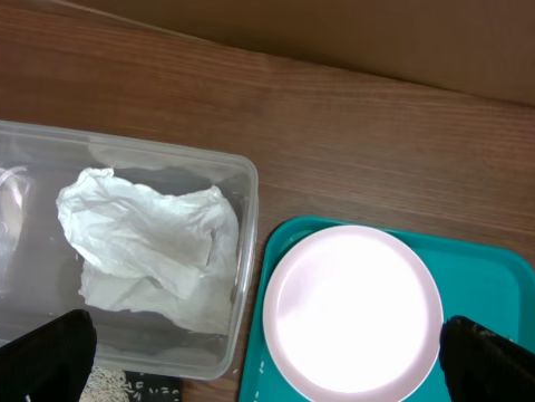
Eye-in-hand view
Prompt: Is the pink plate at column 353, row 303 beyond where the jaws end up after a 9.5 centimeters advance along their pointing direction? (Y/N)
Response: Y

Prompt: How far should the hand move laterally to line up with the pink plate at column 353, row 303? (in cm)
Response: right: 9.2

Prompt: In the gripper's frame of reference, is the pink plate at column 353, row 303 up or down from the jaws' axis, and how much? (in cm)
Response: down: 20.0

